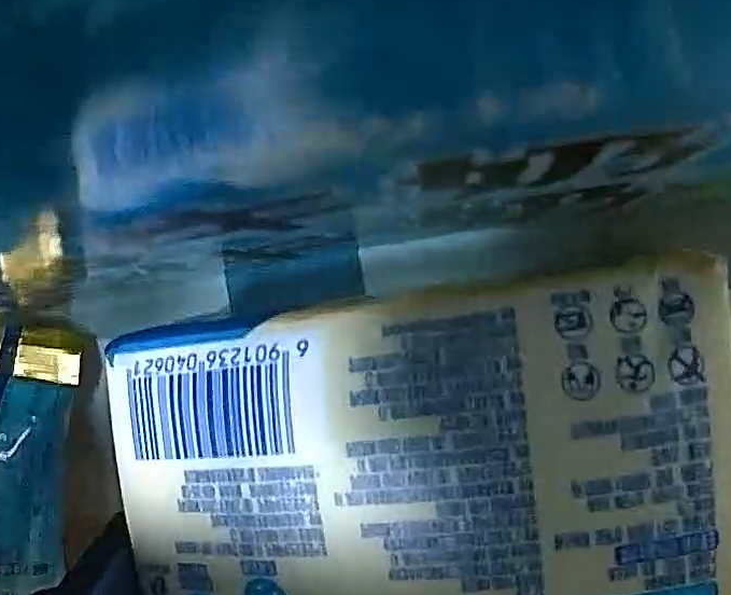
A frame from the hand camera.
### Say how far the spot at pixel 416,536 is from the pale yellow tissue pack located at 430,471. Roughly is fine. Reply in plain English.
Taking depth into account, the spot at pixel 416,536 and the pale yellow tissue pack located at 430,471 are 0.01 m apart.

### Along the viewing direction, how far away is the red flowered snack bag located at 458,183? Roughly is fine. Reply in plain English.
I can't see the red flowered snack bag here.

